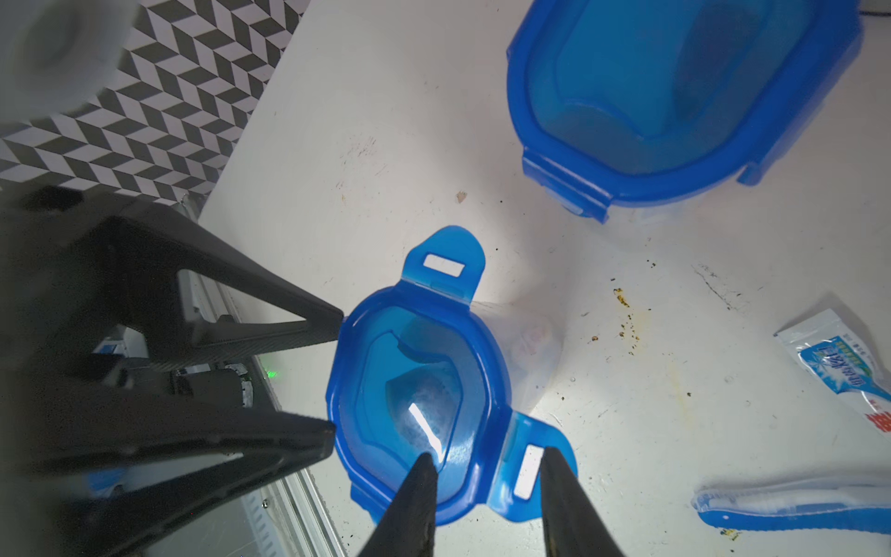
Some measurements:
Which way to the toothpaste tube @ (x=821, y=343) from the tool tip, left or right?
That's right.
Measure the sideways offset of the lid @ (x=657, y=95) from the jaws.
5.4 centimetres right or so.
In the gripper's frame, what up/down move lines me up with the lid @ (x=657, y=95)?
Shift 9.5 centimetres up.
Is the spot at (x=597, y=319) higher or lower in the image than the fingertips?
In the image, the spot at (x=597, y=319) appears higher than the fingertips.
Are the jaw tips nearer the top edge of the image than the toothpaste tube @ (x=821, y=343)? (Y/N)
N.
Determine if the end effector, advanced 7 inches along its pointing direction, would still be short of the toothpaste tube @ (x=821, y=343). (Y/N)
N
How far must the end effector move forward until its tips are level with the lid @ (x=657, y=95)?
4.3 centimetres along the approach axis.
